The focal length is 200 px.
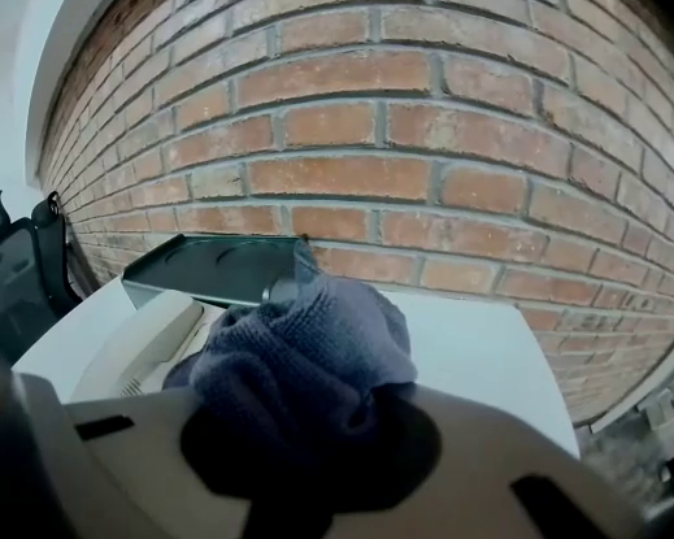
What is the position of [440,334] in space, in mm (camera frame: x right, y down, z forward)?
(129, 80, 226)

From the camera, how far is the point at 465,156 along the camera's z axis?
0.182 metres

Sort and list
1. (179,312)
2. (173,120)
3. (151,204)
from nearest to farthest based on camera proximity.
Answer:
(179,312), (173,120), (151,204)

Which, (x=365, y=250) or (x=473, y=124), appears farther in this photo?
(x=365, y=250)

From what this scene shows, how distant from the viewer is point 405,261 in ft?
0.859

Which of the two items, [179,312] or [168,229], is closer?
[179,312]

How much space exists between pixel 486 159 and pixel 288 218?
0.840ft

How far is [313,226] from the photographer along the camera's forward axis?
0.263 meters

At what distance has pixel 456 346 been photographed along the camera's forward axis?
21.1 centimetres

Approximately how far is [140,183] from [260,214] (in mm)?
322

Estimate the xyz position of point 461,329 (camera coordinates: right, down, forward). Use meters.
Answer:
(0.162, 0.076, 0.230)

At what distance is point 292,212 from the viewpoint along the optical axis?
0.849ft

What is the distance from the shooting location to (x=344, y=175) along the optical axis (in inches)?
8.73

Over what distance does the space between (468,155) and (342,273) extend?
0.221 m

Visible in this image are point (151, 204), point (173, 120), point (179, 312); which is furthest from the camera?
point (151, 204)

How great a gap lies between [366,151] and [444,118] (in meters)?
0.093

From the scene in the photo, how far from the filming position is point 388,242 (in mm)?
253

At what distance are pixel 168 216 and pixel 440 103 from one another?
1.589ft

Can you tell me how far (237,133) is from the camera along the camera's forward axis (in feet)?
0.696

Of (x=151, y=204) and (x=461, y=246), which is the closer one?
(x=461, y=246)

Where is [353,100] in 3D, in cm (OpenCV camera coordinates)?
(2.3, -18.3, 17.6)

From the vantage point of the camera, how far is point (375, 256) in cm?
26.8

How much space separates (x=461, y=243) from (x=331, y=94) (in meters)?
0.234
